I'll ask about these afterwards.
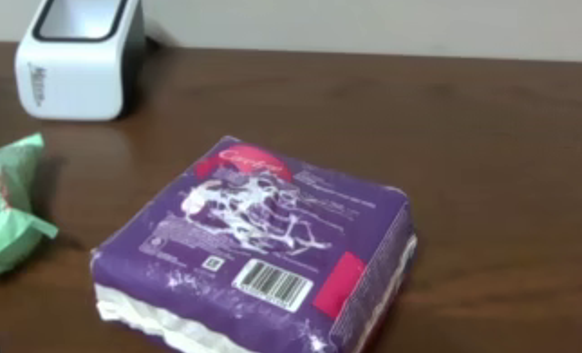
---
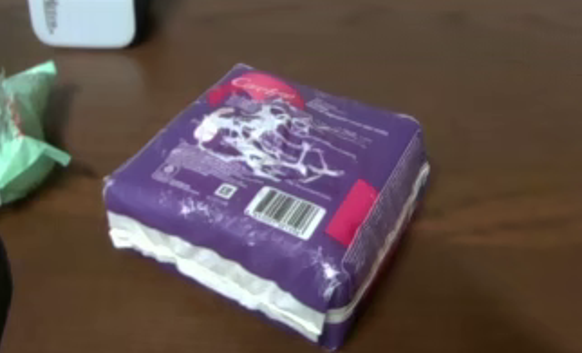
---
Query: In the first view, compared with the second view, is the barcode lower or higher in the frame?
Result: lower
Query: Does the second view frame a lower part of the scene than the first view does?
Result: yes
